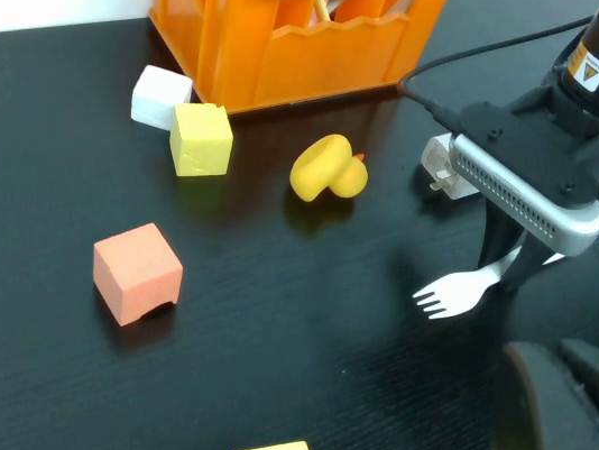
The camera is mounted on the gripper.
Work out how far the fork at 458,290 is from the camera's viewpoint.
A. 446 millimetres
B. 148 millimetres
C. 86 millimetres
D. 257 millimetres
A
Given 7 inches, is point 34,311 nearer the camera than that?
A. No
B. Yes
A
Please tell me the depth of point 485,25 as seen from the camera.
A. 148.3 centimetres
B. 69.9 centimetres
B
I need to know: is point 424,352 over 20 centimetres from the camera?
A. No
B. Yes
B
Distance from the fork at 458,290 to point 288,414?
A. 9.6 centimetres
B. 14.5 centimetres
B
